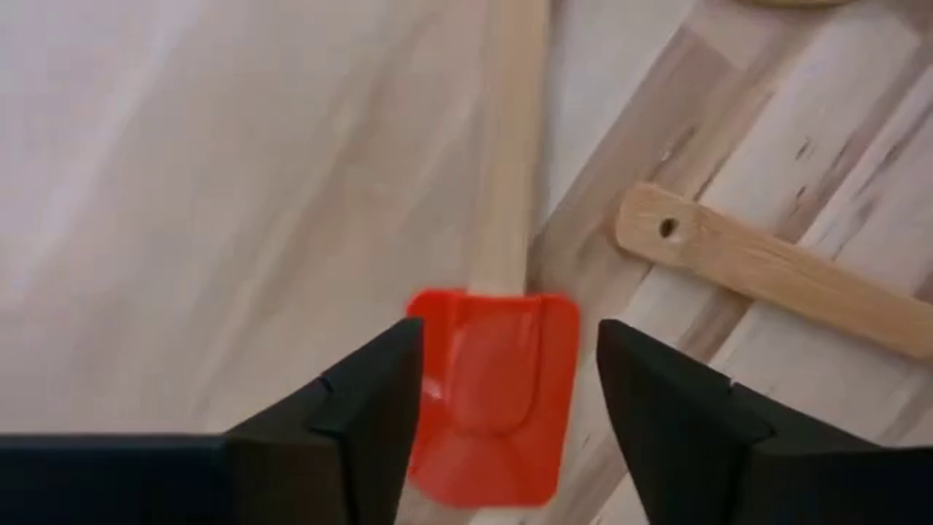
1. the light wooden handle at pixel <672, 231> less than 5.4 cm from the end effector fingertips
no
2. How far apart are the fingertips and the red spatula?
5.5 cm
